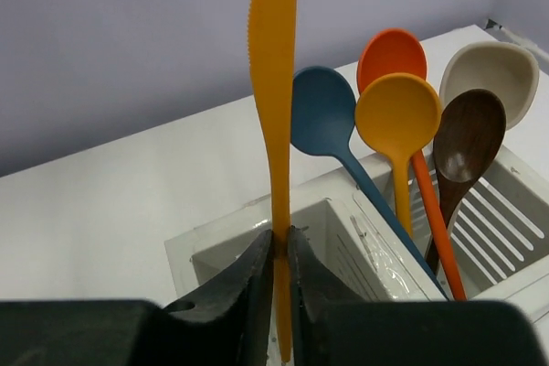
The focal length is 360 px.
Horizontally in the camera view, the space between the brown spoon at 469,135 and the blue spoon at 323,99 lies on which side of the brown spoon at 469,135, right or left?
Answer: left
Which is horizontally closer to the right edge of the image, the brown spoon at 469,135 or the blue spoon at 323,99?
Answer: the brown spoon
